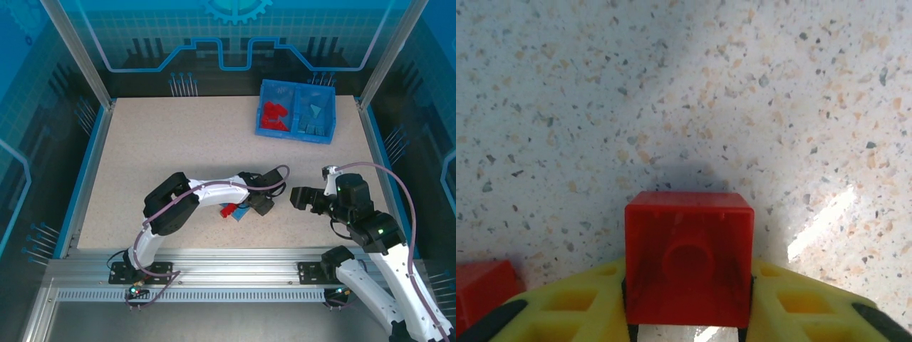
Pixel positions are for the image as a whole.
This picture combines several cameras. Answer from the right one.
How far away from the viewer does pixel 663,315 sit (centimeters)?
Approximately 7.1 centimeters.

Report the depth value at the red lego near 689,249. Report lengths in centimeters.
Approximately 6.8 centimeters.

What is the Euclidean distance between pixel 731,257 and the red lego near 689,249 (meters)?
Approximately 0.011 meters.

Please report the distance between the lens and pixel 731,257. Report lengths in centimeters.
Approximately 7.0 centimeters.

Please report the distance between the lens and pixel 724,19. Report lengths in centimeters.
Approximately 8.5 centimeters.

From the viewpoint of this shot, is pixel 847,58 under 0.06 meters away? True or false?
False.

